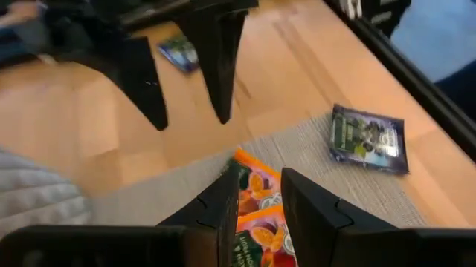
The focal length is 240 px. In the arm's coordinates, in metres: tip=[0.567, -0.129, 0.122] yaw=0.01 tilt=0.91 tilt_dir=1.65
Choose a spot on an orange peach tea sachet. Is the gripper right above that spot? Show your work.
Orange peach tea sachet: at (260, 180)
Going straight down, the gripper lands at: (263, 228)
Gap right in the image ≈ -0.001 m
Gap up in the image ≈ 0.045 m
Image right, in the arm's axes = (cos(yaw), sin(yaw)) = (cos(0.01), sin(0.01)) = (1.000, 0.010)
Image up, in the arm's axes = (-sin(yaw), cos(yaw)) = (-0.010, 1.000)
Move = gap right * image right + gap up * image up = -0.001 * (1.000, 0.010) + 0.045 * (-0.010, 1.000) = (-0.001, 0.045) m
Target = tip + move = (0.567, -0.129) + (-0.001, 0.045) = (0.566, -0.084) m
Distance to move = sqrt((-0.001)^2 + 0.045^2) = 0.045 m
Lined up (within 0.02 m)? 0.045 >= 0.02, so no
